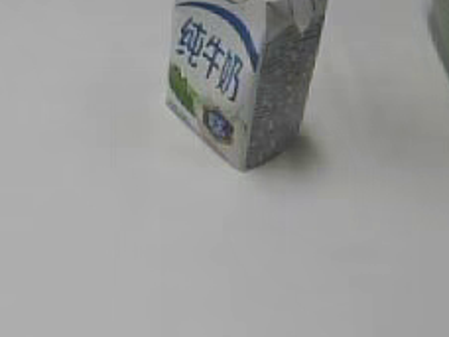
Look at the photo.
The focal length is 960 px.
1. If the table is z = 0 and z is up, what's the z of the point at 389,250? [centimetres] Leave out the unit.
0.0
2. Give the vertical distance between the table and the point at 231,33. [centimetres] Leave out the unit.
7.4
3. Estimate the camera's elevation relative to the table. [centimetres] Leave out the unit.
34.2
